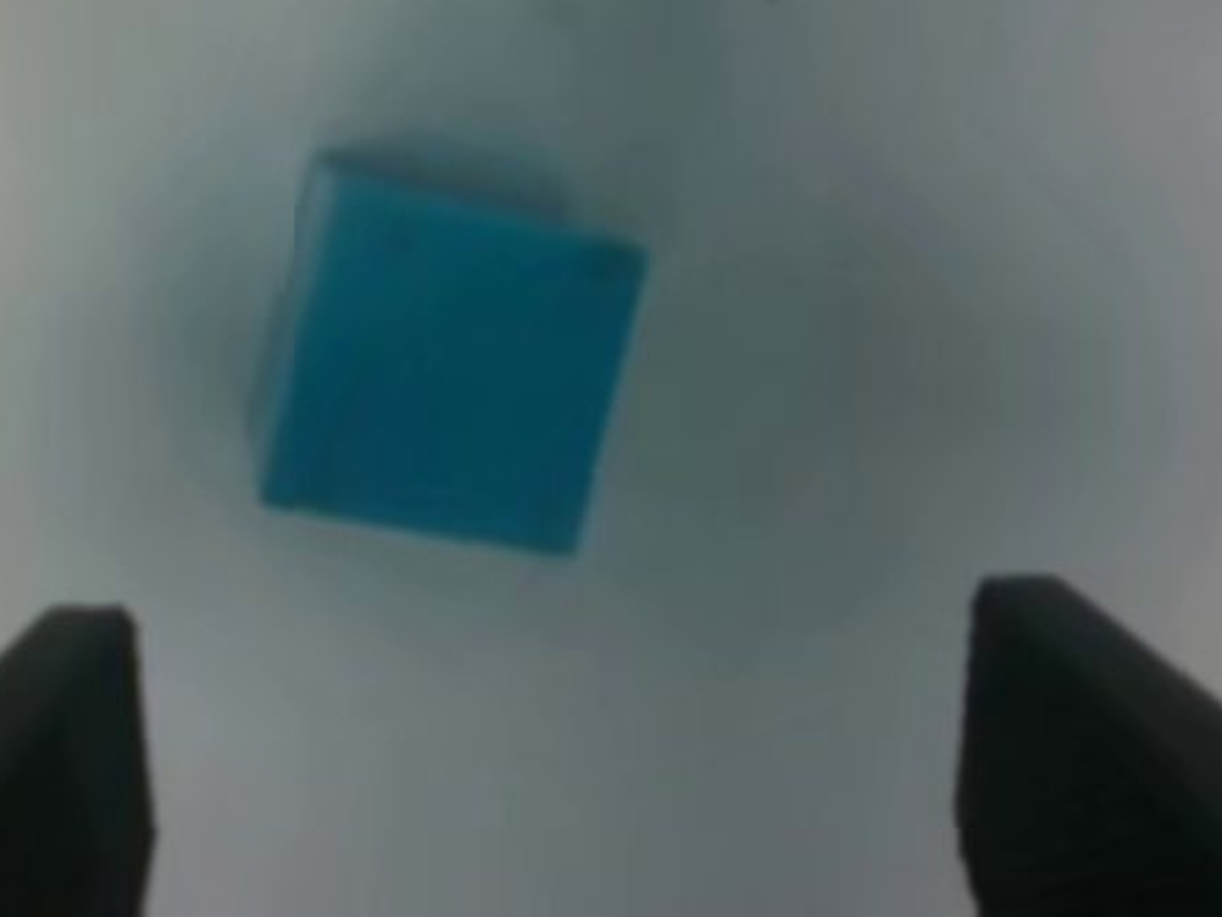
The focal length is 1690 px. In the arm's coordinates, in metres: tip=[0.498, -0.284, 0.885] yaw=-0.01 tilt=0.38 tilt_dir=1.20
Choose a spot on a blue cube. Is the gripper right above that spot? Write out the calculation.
Blue cube: at (451, 354)
Where the gripper would land: (382, 484)
Error right in the picture ≈ 0.008 m
Error up in the picture ≈ 0.015 m
Picture right, in the arm's axes = (cos(yaw), sin(yaw)) = (cos(-0.01), sin(-0.01)) = (1.000, -0.010)
Picture up, in the arm's axes = (-sin(yaw), cos(yaw)) = (0.010, 1.000)
Move = error right × picture right + error up × picture up = 0.008 × (1.000, -0.010) + 0.015 × (0.010, 1.000) = (0.008, 0.015) m
Target = tip + move = (0.498, -0.284) + (0.008, 0.015) = (0.506, -0.269) m
Length of the move = √(0.008² + 0.015²) = 0.017 m
Lined up (within 0.02 m)? 0.017 < 0.02, so yes
